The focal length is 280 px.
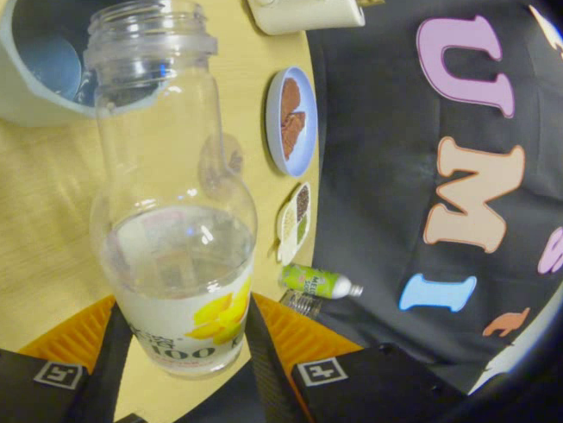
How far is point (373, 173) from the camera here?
2.570 ft

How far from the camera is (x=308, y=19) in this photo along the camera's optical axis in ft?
0.998

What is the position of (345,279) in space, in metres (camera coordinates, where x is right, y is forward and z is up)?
(0.141, 0.568, -0.160)

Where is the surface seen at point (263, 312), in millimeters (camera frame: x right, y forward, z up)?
(-6, 128, -56)

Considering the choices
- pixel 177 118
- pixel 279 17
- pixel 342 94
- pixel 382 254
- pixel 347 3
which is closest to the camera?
pixel 177 118

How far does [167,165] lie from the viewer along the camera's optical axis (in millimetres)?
77

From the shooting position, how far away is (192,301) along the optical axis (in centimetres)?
9.0

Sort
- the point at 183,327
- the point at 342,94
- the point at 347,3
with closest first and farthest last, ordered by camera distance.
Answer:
the point at 183,327
the point at 347,3
the point at 342,94

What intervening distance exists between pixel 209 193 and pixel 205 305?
1.79 inches

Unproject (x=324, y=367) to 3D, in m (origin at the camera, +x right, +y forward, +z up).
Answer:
(0.019, 0.079, -0.057)

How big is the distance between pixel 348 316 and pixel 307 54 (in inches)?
37.28

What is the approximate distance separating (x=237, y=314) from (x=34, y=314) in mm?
200

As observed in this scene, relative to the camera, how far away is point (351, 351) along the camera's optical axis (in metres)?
0.087

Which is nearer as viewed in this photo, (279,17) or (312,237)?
(279,17)

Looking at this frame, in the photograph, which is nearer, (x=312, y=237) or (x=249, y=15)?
(x=249, y=15)

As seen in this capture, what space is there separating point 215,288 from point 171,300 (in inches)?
0.63

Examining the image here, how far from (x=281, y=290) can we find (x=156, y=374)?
0.356m

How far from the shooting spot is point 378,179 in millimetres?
785

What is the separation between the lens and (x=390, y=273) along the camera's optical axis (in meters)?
0.848

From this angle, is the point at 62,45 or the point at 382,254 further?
the point at 382,254

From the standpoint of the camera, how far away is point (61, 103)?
0.074 m

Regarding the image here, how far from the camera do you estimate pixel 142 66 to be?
0.200 feet

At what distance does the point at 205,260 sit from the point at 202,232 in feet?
0.035
